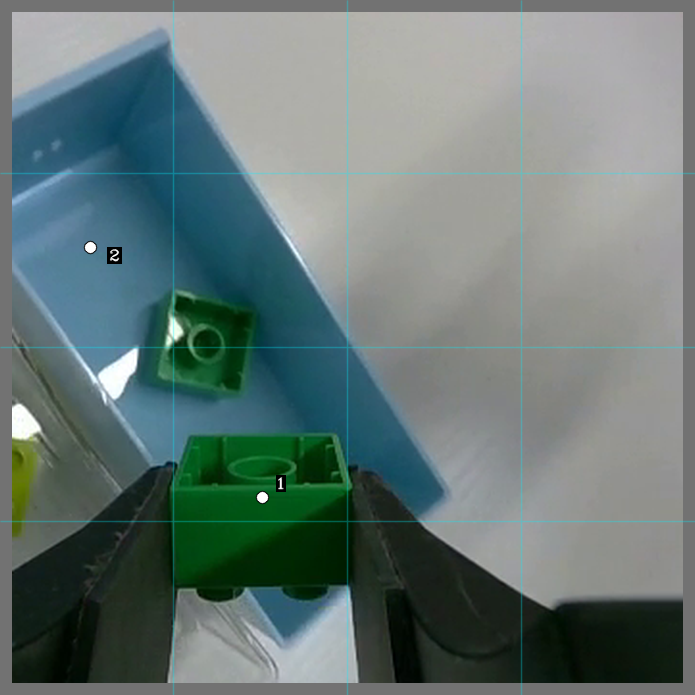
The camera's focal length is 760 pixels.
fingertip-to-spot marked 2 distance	16cm
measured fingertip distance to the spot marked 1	2cm
